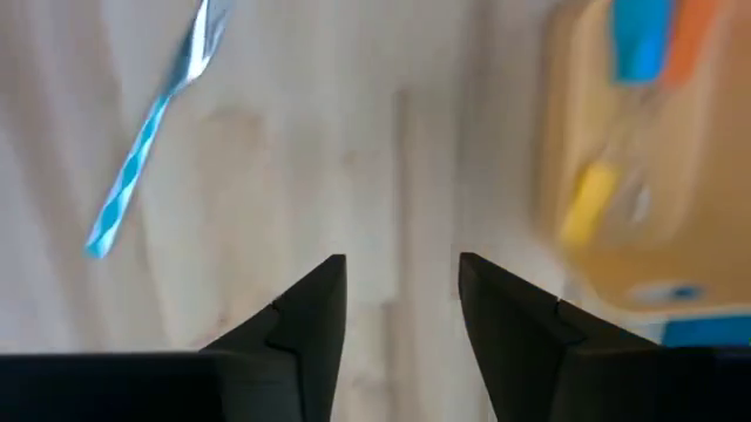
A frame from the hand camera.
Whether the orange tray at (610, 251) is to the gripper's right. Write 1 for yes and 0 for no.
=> 1
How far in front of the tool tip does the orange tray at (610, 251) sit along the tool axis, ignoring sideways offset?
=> Approximately 143 mm.
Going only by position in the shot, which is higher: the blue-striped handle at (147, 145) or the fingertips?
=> The blue-striped handle at (147, 145).
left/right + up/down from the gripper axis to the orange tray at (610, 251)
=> Right: 156 mm and down: 66 mm.
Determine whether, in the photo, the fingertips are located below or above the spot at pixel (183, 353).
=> Above.
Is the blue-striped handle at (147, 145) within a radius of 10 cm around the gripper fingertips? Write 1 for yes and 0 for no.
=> 0
